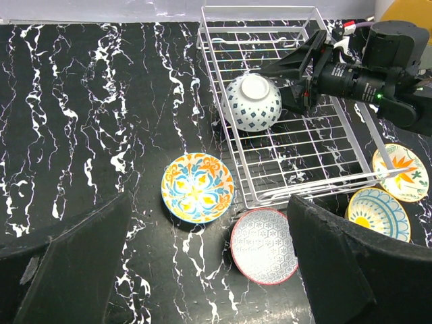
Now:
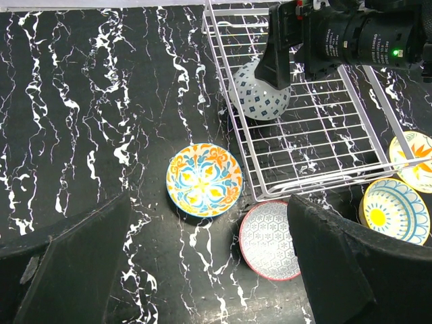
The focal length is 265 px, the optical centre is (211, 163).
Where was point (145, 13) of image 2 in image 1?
[143, 28]
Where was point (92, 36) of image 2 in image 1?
[92, 49]
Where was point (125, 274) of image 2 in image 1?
[119, 279]
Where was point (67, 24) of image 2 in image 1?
[67, 37]
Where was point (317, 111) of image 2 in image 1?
[305, 123]
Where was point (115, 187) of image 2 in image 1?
[111, 194]
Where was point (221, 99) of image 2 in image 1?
[214, 111]
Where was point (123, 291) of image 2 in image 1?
[117, 295]
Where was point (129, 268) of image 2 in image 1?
[124, 273]
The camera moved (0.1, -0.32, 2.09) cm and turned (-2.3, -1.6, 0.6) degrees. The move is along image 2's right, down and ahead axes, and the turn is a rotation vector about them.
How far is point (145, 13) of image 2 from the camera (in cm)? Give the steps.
In image 1: (143, 28)
Lens distortion: small
Without the rotation = (143, 28) rotated by (2.3, 1.6, -0.6) degrees = (148, 16)
Parallax in x = 148 - 145 = 3 px, too small to triangulate
Depth by eye ~ 58.1 cm
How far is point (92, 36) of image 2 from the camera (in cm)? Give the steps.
In image 1: (92, 49)
Lens distortion: small
Without the rotation = (92, 49) rotated by (2.3, 1.6, -0.6) degrees = (97, 39)
Parallax in x = 97 - 92 = 5 px, too small to triangulate
Depth by eye ~ 54.2 cm
